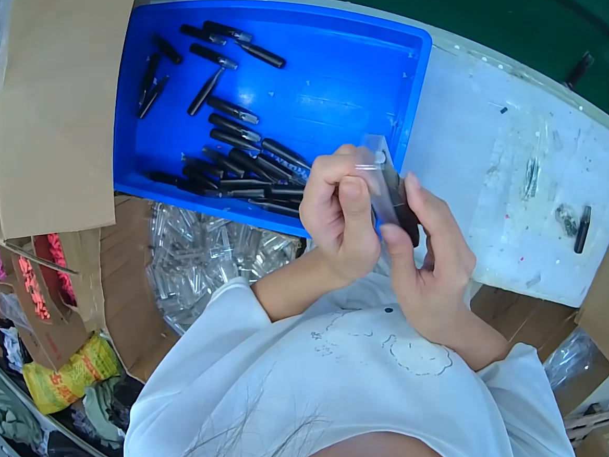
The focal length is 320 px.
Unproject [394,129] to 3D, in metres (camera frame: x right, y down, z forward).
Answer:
(0.147, -0.167, 0.502)

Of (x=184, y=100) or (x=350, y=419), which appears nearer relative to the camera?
(x=350, y=419)

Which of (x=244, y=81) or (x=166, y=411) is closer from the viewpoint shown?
(x=166, y=411)

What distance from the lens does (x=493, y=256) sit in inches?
21.68

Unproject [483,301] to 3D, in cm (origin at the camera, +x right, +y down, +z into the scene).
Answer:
(79.9, 33.7, 125.4)

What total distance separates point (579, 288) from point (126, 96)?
1.112 metres

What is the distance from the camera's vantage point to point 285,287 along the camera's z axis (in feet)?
1.033

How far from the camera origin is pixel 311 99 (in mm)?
515

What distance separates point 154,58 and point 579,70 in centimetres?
85.8

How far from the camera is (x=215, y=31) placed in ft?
1.603

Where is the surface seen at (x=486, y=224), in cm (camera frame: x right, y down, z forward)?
(34.4, -0.8, 53.8)

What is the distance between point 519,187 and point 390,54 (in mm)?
344

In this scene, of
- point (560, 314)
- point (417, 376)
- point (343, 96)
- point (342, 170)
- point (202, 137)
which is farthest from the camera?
point (560, 314)

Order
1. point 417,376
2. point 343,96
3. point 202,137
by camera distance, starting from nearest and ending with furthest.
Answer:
point 417,376 → point 343,96 → point 202,137

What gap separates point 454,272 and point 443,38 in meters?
0.461

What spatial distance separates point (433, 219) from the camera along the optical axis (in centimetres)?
18.8

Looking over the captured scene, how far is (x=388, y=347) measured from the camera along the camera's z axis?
0.870 feet

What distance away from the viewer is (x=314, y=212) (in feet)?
0.653

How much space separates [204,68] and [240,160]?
191 mm

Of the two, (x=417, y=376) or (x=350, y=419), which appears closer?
(x=350, y=419)

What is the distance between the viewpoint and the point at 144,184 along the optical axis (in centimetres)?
59.3

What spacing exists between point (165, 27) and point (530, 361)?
792 millimetres

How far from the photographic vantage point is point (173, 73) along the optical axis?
0.537 meters
